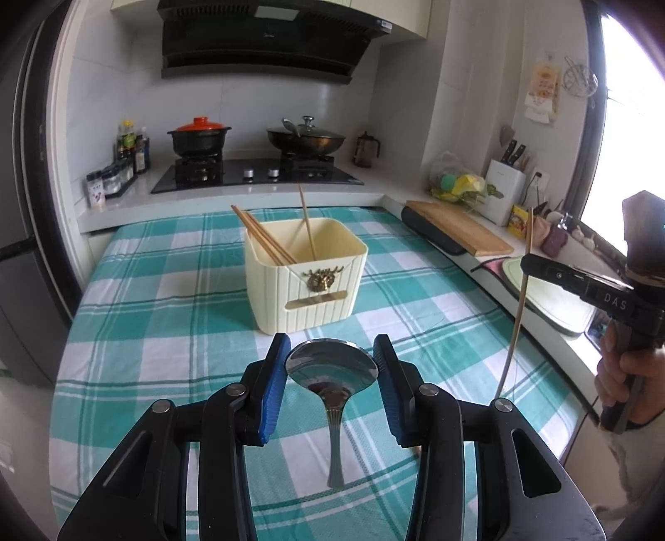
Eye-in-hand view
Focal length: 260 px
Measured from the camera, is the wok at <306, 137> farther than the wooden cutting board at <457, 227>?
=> Yep
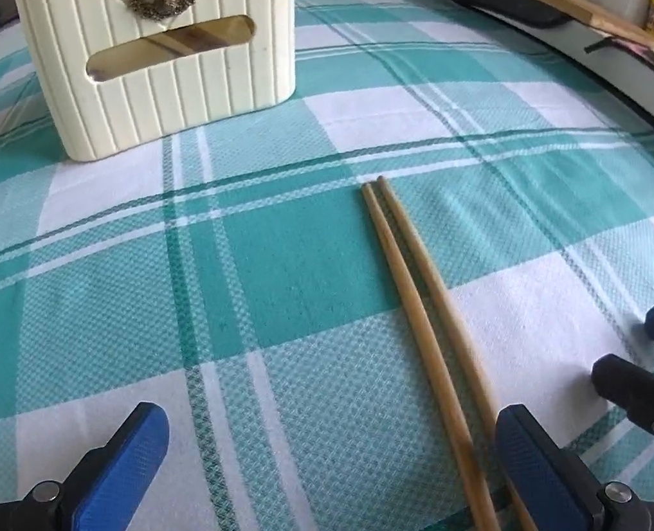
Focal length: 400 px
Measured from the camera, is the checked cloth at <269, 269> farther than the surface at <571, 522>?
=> Yep
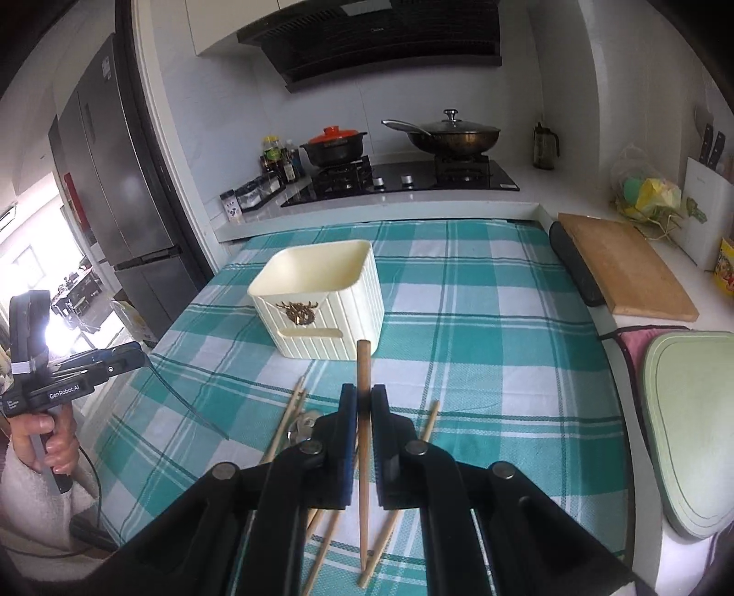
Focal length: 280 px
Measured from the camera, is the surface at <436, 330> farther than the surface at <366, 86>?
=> Nope
